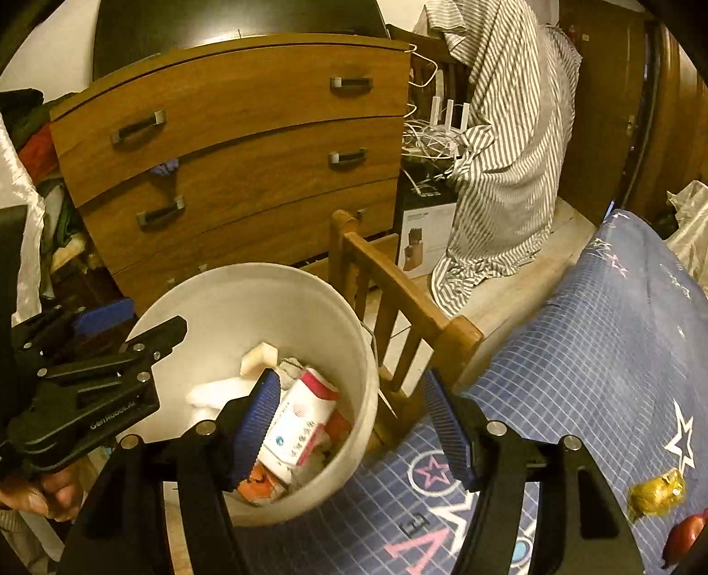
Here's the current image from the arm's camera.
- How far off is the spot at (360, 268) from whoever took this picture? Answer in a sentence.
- Relative to the camera, the spot at (360, 268) sits at a depth of 0.351 meters.
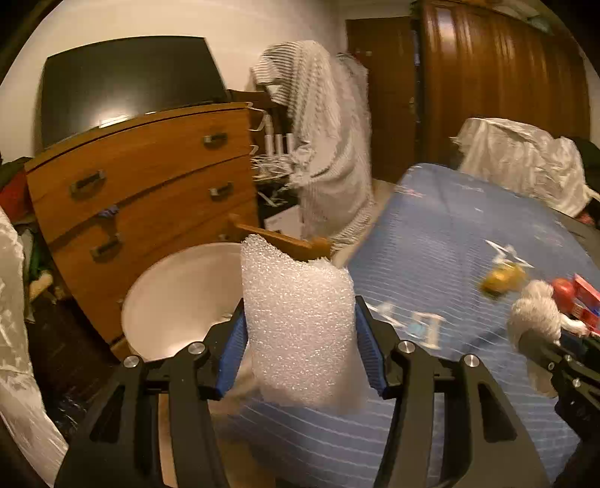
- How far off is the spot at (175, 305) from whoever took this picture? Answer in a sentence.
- Relative to the camera, the spot at (175, 305) sits at a depth of 0.359 meters.
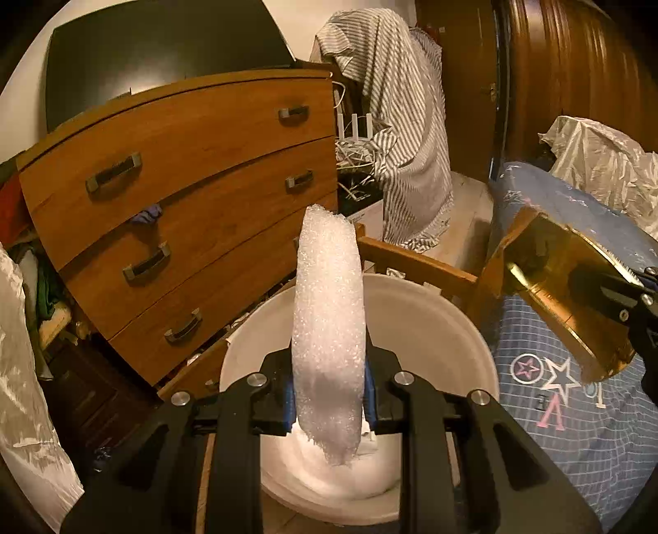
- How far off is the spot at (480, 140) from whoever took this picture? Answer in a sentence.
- Relative to the camera, the spot at (480, 140) sits at a depth of 1.827 meters.
